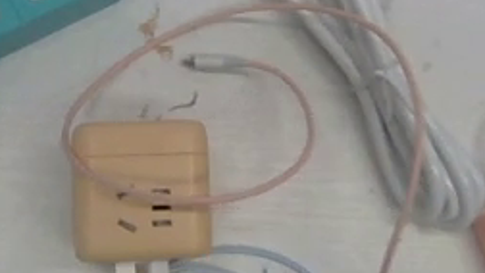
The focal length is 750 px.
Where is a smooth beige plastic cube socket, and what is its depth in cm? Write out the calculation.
Location: (145, 156)
Endpoints: (142, 122), (142, 262)
Size in the image = 262 - 122 = 140 px
Real size ≈ 5.7 cm
Depth = focal length * real size / size in the image = 750 * 5.7 / 140 = 30.5 cm
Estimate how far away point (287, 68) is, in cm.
37.6
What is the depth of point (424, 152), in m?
0.339
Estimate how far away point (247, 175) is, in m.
0.369
